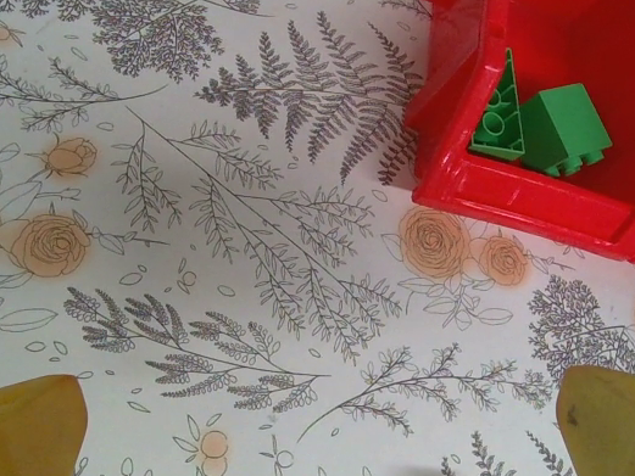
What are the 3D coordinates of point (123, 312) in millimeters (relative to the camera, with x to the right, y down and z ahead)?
(-79, 30, 194)

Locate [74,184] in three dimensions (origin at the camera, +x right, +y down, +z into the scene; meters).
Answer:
(-0.104, -0.023, 0.201)

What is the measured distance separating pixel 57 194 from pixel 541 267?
0.791 ft

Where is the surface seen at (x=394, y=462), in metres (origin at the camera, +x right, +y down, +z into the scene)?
(0.033, 0.097, 0.209)

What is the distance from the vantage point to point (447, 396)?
0.224m

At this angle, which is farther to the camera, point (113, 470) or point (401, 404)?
point (401, 404)

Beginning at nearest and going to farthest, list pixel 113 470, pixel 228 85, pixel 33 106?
pixel 113 470 < pixel 33 106 < pixel 228 85

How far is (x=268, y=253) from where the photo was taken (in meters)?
0.217

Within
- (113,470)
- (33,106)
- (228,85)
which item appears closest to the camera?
(113,470)

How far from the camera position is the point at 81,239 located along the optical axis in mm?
196

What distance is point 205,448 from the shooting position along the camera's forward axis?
0.622 ft

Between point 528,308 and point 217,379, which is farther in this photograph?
point 528,308

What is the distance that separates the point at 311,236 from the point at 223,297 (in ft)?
0.163

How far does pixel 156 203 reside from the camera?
0.685ft

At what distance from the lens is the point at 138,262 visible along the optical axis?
200 mm

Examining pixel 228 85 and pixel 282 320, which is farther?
pixel 228 85

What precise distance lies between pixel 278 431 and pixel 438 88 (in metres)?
0.166

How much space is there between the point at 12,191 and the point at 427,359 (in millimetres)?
196

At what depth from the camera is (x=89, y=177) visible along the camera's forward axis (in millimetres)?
203

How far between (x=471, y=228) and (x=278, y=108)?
0.387 ft

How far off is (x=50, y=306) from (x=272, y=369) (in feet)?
0.305

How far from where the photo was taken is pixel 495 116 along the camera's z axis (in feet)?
0.801

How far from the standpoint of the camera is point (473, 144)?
0.235 metres
